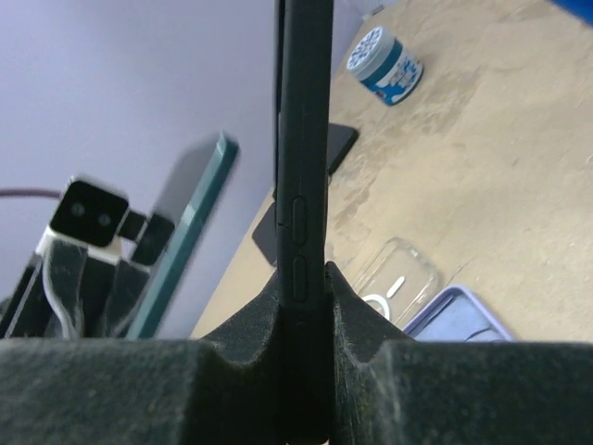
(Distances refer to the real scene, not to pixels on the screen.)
Measure the straight-line distance from point (x=88, y=82) to point (x=563, y=95). Answer in a sentence.
I'd say 62 cm.
Who is nearer to the camera, point (x=532, y=135) or point (x=88, y=82)? Answer in a sentence.
It's point (x=532, y=135).
What's the depth of point (x=563, y=95) in this frame? Answer in a sentence.
The camera is 29 cm from point (x=563, y=95).
Estimate the distance between the camera and point (x=586, y=97). Tell me briefly.
Looks like 27 cm.
Judge whether point (x=496, y=201) lies more than 10 cm away from the camera. (Y/N)
Y.
In three-dimensional space, how far apart are point (x=532, y=135) and point (x=496, y=201)? Tell me briefly.
6 cm or so.
What's the distance to point (x=93, y=397) from the camera position? Tell me briefly.
3 cm from the camera.
Report the point-to-point distance between point (x=586, y=97) and point (x=93, y=397). Answer in a sentence.
The distance is about 34 cm.
